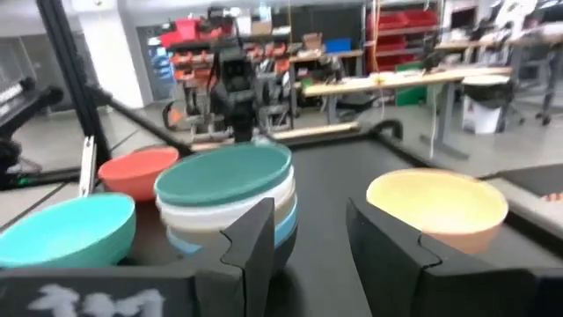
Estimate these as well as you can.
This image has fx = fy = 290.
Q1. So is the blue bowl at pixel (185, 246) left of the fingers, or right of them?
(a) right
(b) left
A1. (b)

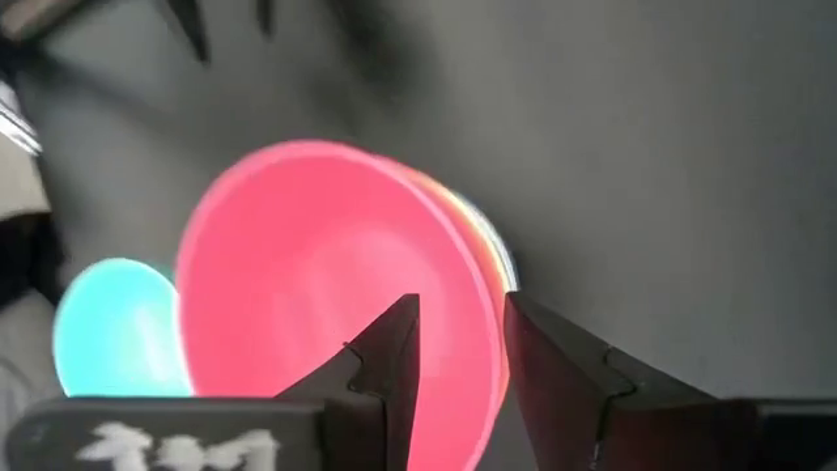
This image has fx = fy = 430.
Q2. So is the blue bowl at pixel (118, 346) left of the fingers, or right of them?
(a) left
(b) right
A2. (a)

